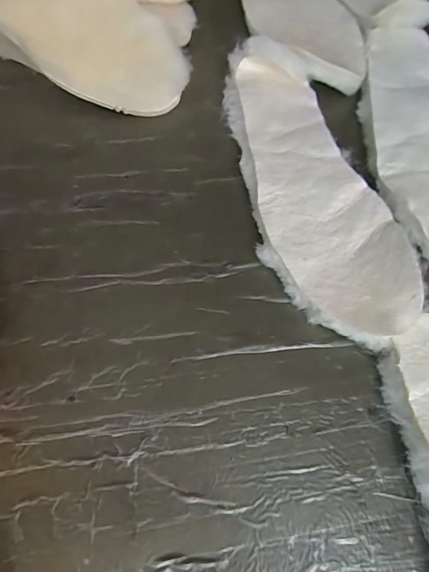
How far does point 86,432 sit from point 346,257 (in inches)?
8.25

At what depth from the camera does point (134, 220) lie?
32.6 centimetres

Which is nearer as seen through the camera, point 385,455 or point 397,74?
point 385,455

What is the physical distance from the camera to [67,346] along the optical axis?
0.926 ft

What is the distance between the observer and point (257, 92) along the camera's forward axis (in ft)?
1.198

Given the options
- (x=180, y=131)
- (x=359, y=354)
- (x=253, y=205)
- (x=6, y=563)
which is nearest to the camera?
(x=6, y=563)

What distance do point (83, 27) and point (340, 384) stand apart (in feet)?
1.107

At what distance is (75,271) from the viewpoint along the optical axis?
11.98 inches

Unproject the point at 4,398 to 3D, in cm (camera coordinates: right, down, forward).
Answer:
(-13.0, 6.9, 26.7)

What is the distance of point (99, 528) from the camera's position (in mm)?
240

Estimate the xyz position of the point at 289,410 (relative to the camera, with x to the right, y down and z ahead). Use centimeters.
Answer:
(4.8, 7.9, 27.2)

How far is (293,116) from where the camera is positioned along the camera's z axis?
0.358 metres

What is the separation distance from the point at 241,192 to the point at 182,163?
0.185 ft

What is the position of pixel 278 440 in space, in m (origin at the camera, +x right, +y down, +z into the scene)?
(0.040, 0.095, 0.265)

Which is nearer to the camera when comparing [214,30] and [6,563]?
[6,563]

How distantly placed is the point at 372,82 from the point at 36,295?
337mm

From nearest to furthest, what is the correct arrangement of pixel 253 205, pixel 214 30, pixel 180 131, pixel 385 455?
1. pixel 385 455
2. pixel 253 205
3. pixel 180 131
4. pixel 214 30

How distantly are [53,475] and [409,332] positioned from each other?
0.236m

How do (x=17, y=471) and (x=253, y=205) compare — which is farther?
(x=253, y=205)

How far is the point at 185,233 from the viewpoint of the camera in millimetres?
320

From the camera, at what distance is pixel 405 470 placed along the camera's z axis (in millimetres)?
260

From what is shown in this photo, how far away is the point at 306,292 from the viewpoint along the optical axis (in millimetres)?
290

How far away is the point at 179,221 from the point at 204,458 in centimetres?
16.9
